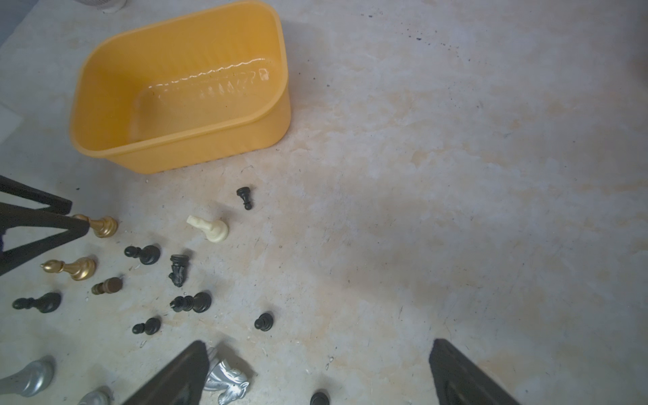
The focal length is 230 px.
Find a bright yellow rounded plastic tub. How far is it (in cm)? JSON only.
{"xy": [181, 96], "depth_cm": 31.9}
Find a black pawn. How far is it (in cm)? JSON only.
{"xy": [147, 255], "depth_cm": 25.1}
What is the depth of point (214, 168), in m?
0.28
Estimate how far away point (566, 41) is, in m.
0.28
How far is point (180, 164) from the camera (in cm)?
27.8
